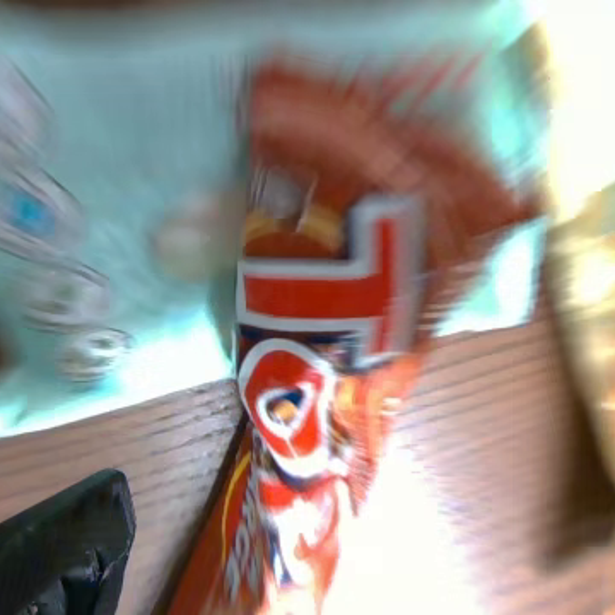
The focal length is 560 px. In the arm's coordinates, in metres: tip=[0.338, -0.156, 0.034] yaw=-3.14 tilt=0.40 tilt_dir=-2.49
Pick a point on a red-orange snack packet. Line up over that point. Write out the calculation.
Red-orange snack packet: at (306, 410)
Spot straight below the gripper: (349, 449)
Gap right in the image: about -0.009 m
Gap up in the image: about 0.010 m
Image right, in the arm's axes = (cos(yaw), sin(yaw)) = (cos(-3.14), sin(-3.14)) = (-1.000, -0.002)
Image up, in the arm's axes = (-sin(yaw), cos(yaw)) = (0.002, -1.000)
Move = gap right * image right + gap up * image up = -0.009 * (-1.000, -0.002) + 0.010 * (0.002, -1.000) = (0.009, -0.010) m
Goal = tip + move = (0.338, -0.156) + (0.009, -0.010) = (0.347, -0.166) m
Length of the move = sqrt(0.009^2 + (-0.010)^2) = 0.013 m
Lined up already (within 0.02 m)? 0.013 < 0.02, so yes
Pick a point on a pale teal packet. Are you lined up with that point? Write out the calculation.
Pale teal packet: at (24, 222)
Spot straight below the gripper: (349, 449)
Gap right in the image: about -0.061 m
Gap up in the image: about 0.046 m
Image right, in the arm's axes = (cos(yaw), sin(yaw)) = (cos(-3.14), sin(-3.14)) = (-1.000, -0.002)
Image up, in the arm's axes = (-sin(yaw), cos(yaw)) = (0.002, -1.000)
Move = gap right * image right + gap up * image up = -0.061 * (-1.000, -0.002) + 0.046 * (0.002, -1.000) = (0.061, -0.046) m
Goal = tip + move = (0.338, -0.156) + (0.061, -0.046) = (0.399, -0.202) m
Length of the move = sqrt(0.061^2 + (-0.046)^2) = 0.076 m
Lined up (within 0.02 m)? 0.076 >= 0.02, so no
